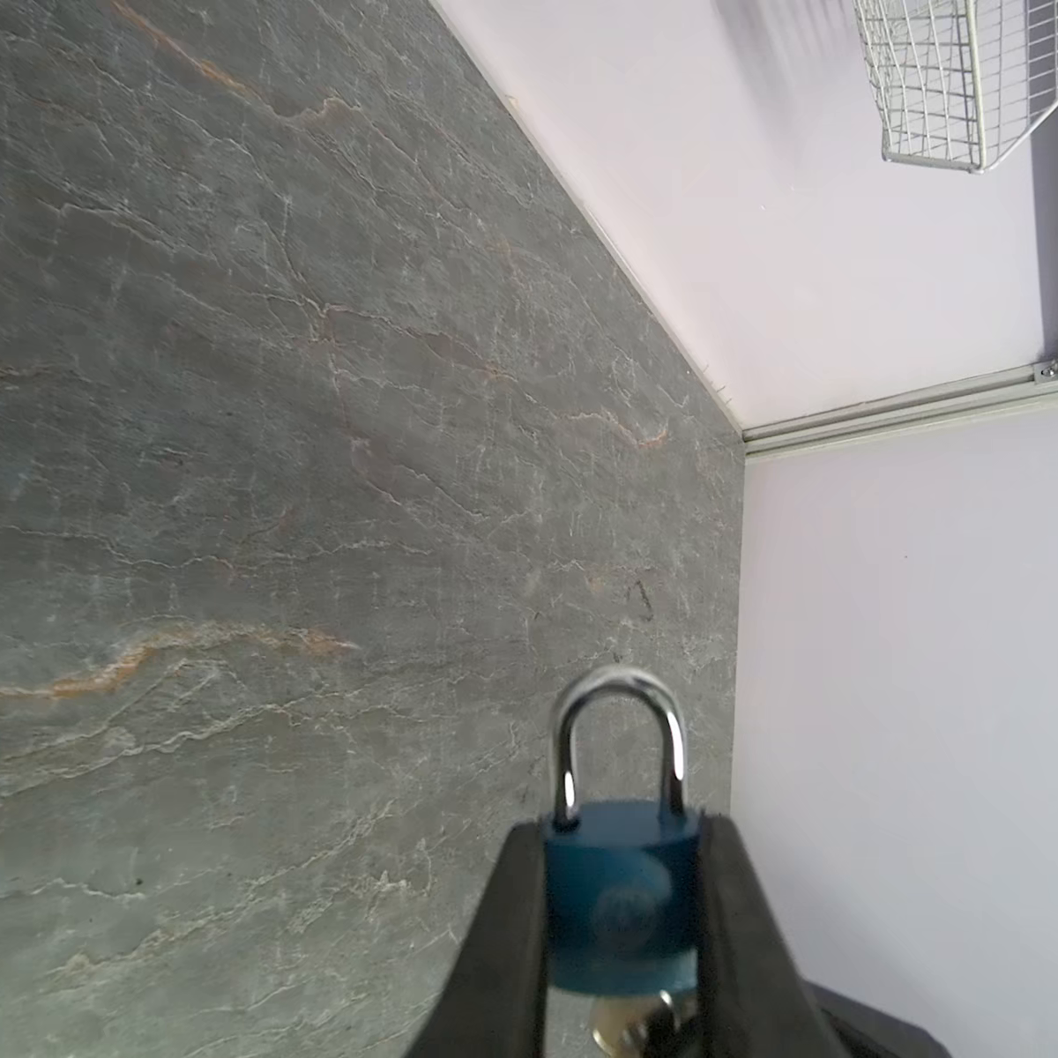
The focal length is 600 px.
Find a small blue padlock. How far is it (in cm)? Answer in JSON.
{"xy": [617, 846], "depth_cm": 8.6}
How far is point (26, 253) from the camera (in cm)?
22.1
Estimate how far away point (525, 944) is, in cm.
6.8
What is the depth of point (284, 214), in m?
0.307
